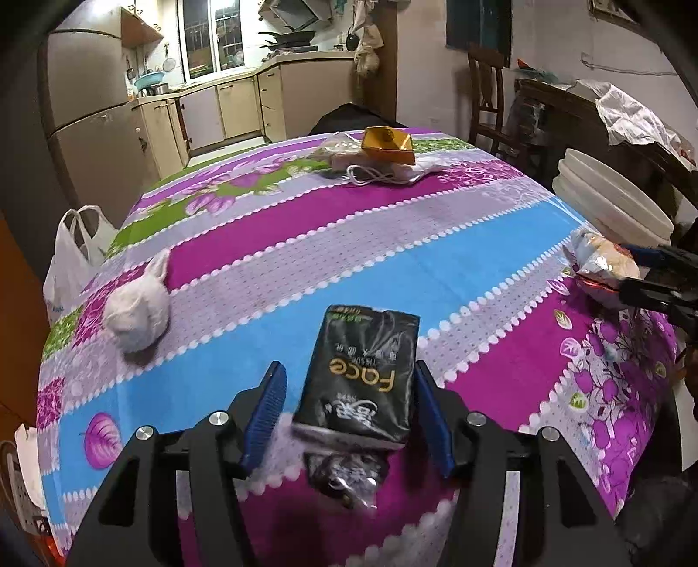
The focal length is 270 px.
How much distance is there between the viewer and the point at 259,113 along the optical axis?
7.122ft

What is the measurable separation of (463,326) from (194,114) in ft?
10.523

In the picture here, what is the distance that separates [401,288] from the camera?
0.530 feet

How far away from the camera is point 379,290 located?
0.528 feet

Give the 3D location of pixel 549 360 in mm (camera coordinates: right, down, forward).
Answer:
(116, 37, 121)

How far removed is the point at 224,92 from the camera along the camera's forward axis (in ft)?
6.515

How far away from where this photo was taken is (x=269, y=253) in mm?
189

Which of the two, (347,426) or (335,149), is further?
(335,149)

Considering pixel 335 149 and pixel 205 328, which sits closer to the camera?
pixel 205 328

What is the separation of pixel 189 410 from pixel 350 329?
0.307 ft

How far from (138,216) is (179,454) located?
34.3 centimetres

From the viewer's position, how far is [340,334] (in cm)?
12.0

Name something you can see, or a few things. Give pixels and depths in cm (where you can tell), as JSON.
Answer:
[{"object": "white bucket", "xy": [611, 196]}, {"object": "black tissue pack", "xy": [360, 375], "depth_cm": 10.6}, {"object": "floral tablecloth", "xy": [332, 244], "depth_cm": 19.2}, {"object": "white plastic bag", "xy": [74, 257]}, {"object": "white crumpled tissue ball", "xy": [138, 312], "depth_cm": 11.2}, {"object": "crumpled clear wrapper", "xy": [345, 480]}]

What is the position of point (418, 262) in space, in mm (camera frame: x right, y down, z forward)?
(47, -23, 177)

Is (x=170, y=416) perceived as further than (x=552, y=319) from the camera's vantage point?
No

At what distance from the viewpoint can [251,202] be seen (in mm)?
248

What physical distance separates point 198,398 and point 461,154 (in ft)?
1.434

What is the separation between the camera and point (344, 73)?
118.8 cm
